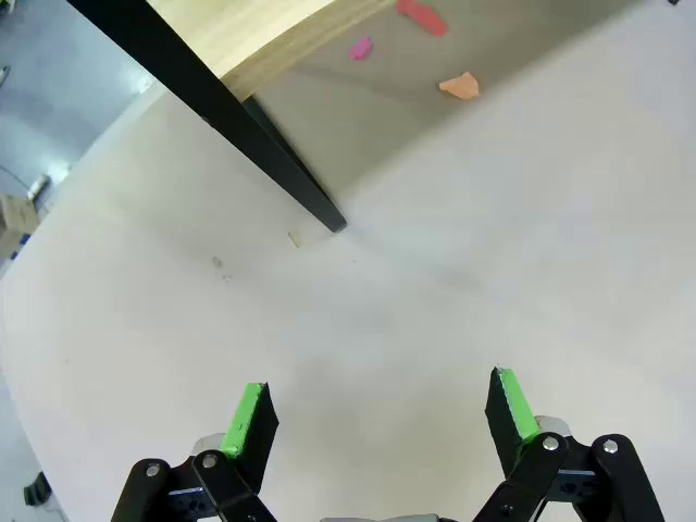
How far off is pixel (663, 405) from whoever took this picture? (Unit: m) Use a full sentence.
The distance between the lens and pixel (663, 405) is 0.195m.
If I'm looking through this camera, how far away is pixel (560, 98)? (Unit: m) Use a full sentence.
Judging by eye, pixel (560, 98) is 0.236m from the camera.
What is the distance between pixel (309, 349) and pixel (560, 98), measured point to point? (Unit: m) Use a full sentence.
Measured point to point, pixel (309, 349) and pixel (560, 98) are 0.247m apart.
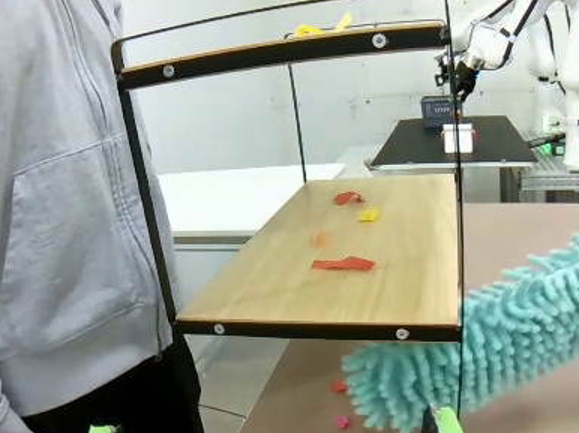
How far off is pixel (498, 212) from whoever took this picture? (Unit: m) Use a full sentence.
The distance between the lens and pixel (498, 212) is 1.017m.
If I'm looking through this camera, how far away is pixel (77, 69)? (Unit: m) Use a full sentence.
Judging by eye, pixel (77, 69) is 0.554m from the camera.
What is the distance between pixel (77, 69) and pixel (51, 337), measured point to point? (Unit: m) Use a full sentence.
Measured point to point, pixel (77, 69) and pixel (51, 337) are 0.293m apart.
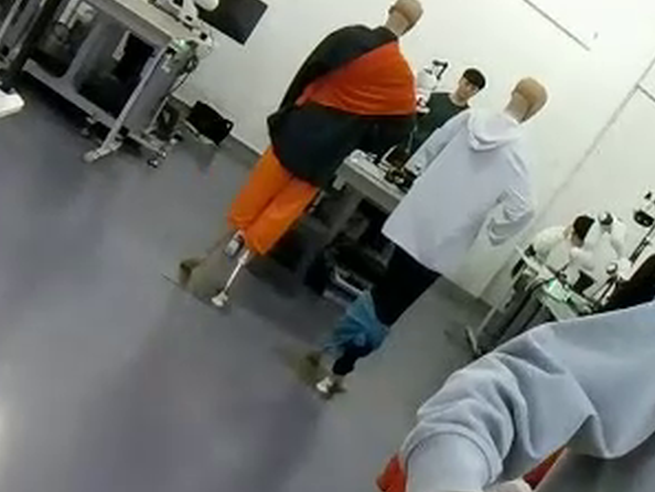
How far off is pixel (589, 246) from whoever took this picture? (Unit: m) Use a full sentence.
The distance between the lens and pixel (589, 246) is 4.672m.
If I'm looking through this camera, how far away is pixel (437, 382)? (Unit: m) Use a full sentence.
Judging by eye, pixel (437, 382) is 4.293m from the camera.
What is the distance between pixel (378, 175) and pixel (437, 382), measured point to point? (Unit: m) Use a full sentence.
Measured point to point, pixel (378, 175) and pixel (437, 382) are 1.178m apart.
